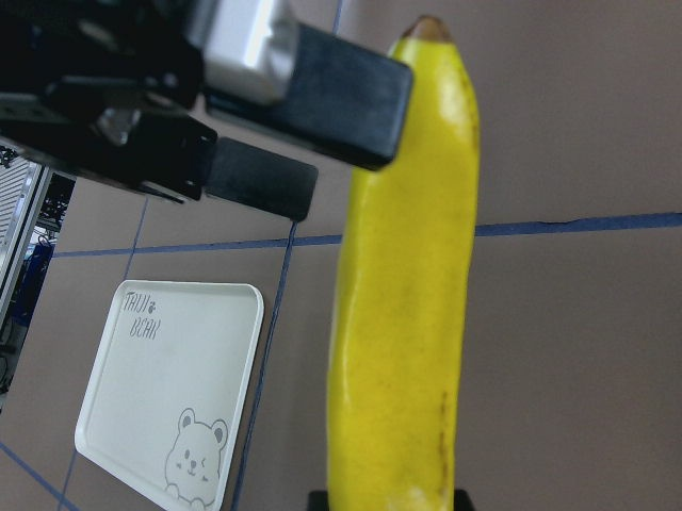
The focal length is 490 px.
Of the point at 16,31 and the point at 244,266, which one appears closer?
the point at 16,31

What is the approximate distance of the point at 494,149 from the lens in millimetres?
428

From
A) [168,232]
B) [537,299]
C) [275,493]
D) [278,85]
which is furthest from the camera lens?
[168,232]

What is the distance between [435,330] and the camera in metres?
0.112

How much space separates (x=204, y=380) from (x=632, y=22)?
0.560 metres

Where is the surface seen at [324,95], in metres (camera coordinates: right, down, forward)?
(-0.004, -0.032, 0.100)

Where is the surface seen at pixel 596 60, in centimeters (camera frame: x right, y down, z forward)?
(20.2, -15.4, 39.1)

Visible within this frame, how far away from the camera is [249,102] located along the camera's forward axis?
0.096 metres

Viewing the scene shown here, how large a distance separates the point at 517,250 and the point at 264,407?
0.305 metres

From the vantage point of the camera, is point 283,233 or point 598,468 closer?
point 598,468

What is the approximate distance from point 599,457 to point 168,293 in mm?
585

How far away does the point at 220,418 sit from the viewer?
558 millimetres

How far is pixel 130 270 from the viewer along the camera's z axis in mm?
825

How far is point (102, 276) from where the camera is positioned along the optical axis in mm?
892

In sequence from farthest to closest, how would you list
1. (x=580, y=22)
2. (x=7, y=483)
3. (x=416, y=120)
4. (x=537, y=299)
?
(x=7, y=483), (x=580, y=22), (x=537, y=299), (x=416, y=120)

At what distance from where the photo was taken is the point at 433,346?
0.112 m

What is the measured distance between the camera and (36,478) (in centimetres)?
82.4

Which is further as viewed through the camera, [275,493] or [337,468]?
[275,493]

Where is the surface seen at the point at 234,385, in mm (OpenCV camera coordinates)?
(-122, 150, 558)

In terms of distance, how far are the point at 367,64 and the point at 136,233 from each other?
0.833 meters

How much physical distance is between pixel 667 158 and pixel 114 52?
362mm

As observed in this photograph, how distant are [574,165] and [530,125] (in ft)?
0.188

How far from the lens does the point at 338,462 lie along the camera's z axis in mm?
111
